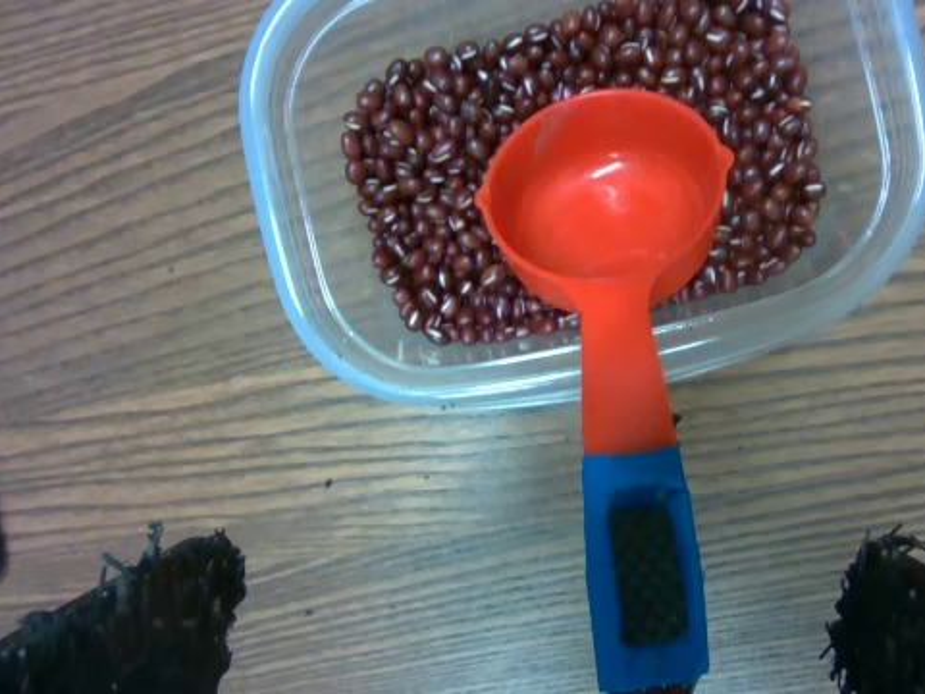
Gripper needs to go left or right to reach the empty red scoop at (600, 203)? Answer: right
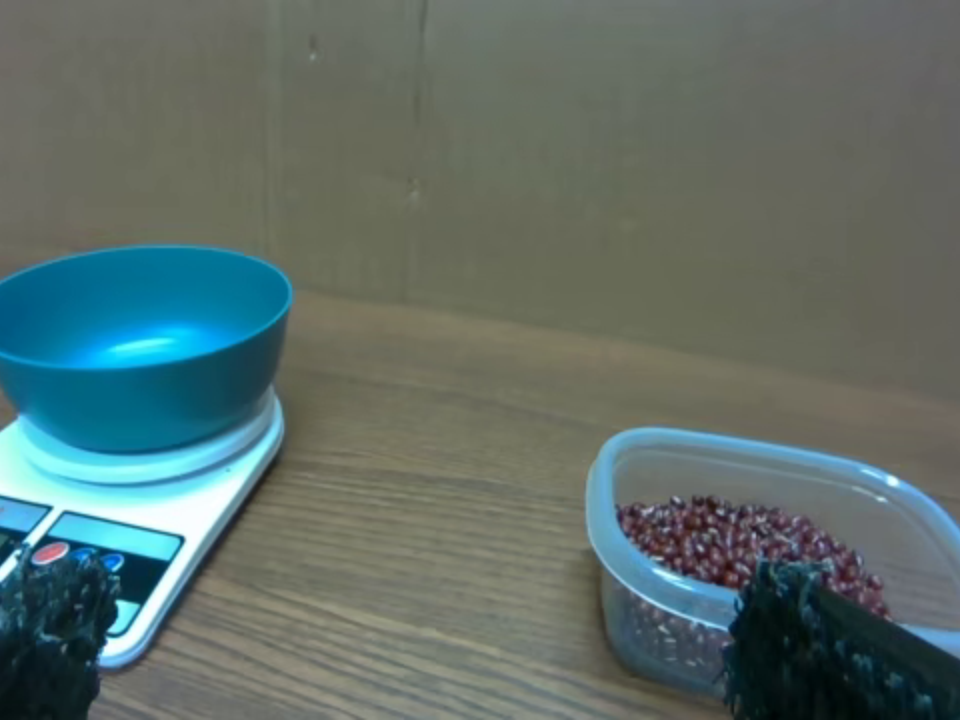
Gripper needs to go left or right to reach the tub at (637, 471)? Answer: right
